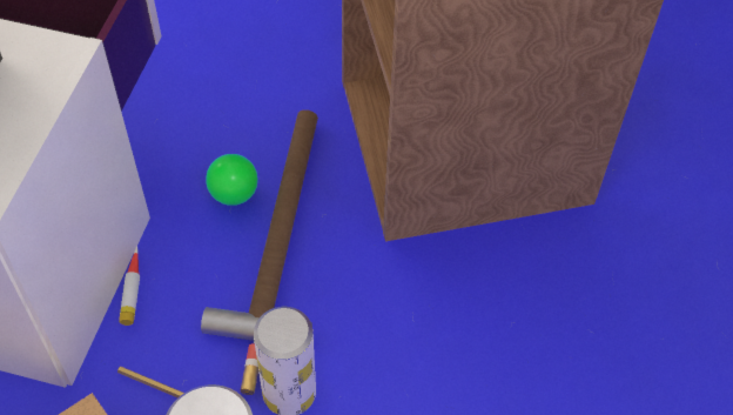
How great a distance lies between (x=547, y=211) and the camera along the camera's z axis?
1.181 meters

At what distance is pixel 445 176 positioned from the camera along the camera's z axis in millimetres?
1081

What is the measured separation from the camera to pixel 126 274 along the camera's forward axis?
111.7cm

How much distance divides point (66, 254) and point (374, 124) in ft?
1.359

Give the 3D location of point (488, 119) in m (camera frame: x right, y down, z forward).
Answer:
(0.117, -0.085, 1.016)

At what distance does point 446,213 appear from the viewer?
3.737 ft

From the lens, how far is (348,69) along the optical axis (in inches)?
49.40

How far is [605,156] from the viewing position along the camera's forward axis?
111.6 centimetres

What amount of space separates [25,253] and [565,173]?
1.827ft

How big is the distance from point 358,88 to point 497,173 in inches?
9.79

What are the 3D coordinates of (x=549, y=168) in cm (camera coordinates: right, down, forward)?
(19.3, -4.1, 111.1)

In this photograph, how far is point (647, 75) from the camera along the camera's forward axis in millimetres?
1302

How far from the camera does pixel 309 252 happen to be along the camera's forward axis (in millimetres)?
1150

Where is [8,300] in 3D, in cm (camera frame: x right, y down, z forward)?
(-30.9, 8.0, 91.8)

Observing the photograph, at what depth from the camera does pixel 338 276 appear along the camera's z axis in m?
1.133
